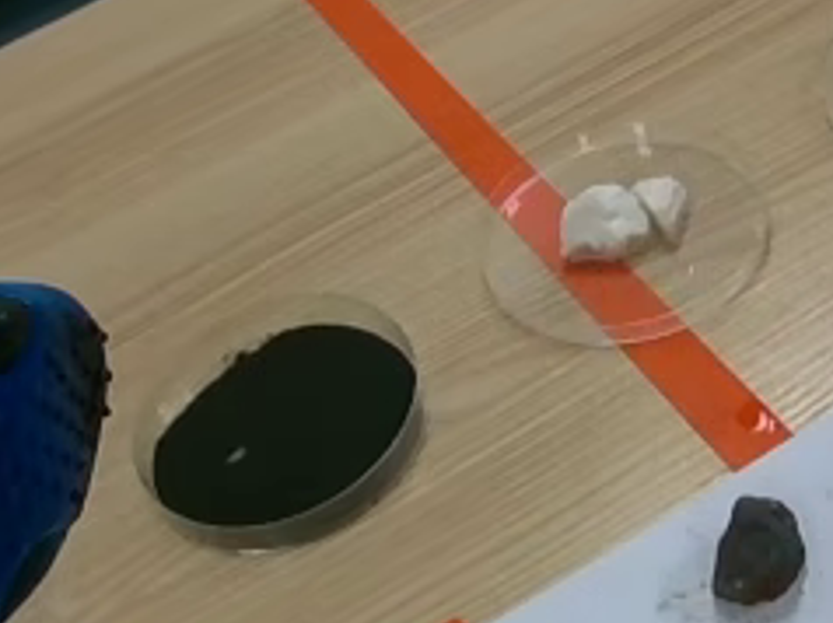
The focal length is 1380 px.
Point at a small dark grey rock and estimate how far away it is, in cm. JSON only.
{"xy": [757, 554], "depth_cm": 33.7}
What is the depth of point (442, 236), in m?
0.47
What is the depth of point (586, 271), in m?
0.44
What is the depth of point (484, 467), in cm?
39.5
